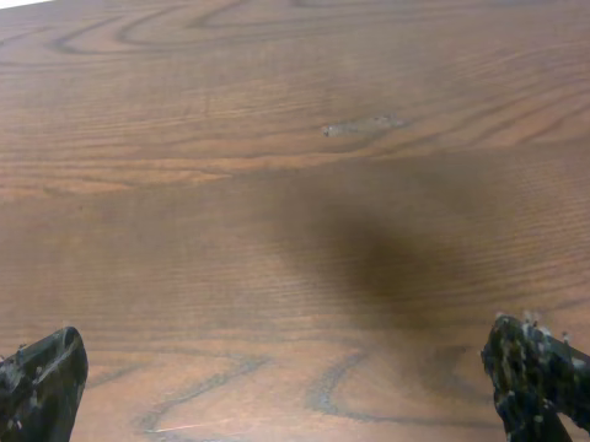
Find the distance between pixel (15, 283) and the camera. 37.5 cm
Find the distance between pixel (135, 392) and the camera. 32.3 cm
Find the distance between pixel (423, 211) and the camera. 37.2 cm
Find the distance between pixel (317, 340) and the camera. 33.0 cm
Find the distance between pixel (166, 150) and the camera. 42.9 cm
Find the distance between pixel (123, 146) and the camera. 43.6 cm
